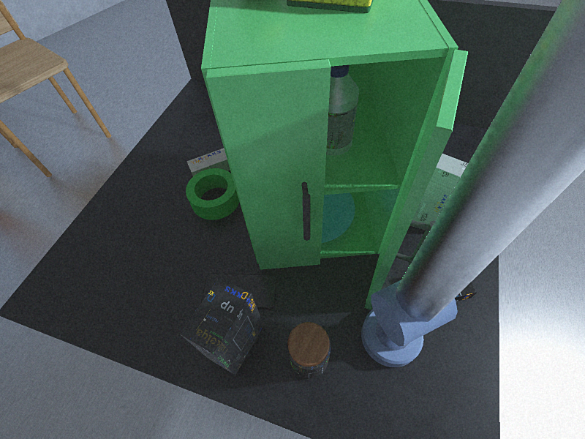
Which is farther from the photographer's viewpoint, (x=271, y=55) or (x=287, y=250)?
(x=287, y=250)

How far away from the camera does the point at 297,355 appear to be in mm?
494

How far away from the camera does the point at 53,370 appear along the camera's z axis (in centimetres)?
124.5

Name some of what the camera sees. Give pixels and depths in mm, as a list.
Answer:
- box (224, 325): 469 mm
- jar (308, 350): 498 mm

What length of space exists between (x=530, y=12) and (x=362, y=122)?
0.443 m

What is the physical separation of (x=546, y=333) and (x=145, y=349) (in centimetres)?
138.2

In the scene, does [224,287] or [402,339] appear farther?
[224,287]

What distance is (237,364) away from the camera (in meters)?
0.564

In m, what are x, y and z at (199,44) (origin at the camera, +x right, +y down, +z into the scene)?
(-0.277, -0.520, 0.990)

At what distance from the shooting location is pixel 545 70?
16.5cm

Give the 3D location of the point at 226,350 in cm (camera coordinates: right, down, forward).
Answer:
(-9.7, 19.2, 48.8)

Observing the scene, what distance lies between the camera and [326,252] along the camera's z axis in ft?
2.285

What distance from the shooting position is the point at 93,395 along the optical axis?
46.91 inches

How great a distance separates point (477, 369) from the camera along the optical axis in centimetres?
56.7

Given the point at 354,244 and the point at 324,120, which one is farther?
the point at 354,244

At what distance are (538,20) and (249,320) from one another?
0.822 m

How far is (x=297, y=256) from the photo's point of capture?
65.2 centimetres

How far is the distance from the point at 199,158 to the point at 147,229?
0.693ft
